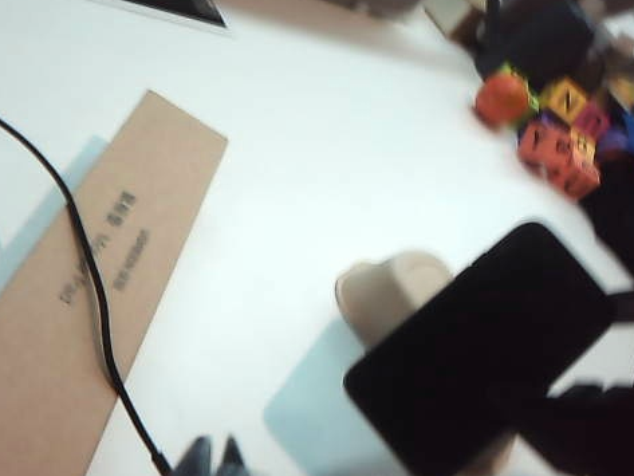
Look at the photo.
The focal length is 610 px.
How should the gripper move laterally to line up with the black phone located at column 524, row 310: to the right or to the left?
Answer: right
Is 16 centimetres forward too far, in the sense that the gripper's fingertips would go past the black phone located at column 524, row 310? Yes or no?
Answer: no
